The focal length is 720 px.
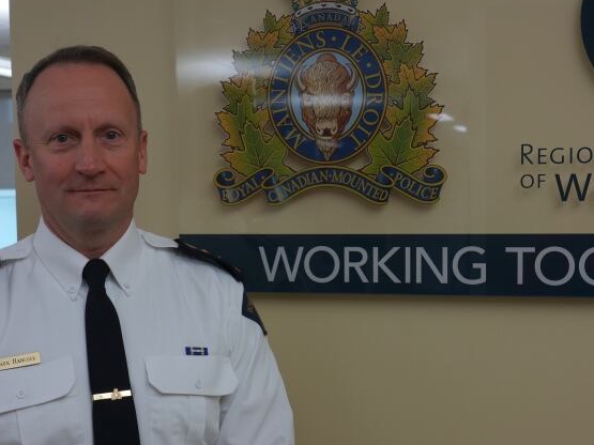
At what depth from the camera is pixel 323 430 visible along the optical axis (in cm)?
189

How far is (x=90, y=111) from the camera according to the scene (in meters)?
1.26

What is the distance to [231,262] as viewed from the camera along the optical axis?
191 cm

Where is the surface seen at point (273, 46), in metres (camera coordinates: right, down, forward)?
(-0.06, -0.45, 1.86)

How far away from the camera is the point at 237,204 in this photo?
1.90m

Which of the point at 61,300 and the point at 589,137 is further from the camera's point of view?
the point at 589,137

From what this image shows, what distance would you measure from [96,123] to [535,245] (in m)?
1.06

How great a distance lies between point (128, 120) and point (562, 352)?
116cm

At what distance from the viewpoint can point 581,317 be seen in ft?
5.73

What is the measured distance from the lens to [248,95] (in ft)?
6.14

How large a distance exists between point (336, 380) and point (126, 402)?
0.76m

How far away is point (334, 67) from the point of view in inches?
71.7

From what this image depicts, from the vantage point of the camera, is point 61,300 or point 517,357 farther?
point 517,357

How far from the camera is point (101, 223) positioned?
1267 mm

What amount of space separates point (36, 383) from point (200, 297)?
0.35m

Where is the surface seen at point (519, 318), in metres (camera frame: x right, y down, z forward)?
(0.54, 0.23, 1.78)

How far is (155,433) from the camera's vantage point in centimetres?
126

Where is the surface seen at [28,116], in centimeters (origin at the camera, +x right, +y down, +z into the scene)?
(-48, -19, 129)

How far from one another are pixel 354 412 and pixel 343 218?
1.65 feet

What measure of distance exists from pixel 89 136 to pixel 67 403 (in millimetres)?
464

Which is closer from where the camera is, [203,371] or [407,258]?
[203,371]
